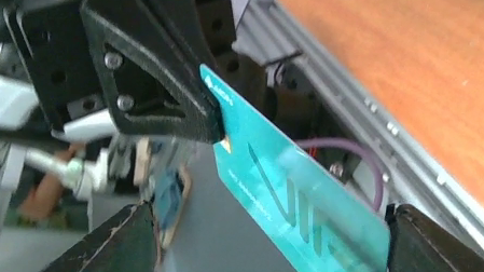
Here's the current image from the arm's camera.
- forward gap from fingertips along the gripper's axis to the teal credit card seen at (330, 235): 0.8 centimeters.
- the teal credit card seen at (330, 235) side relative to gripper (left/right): Right.
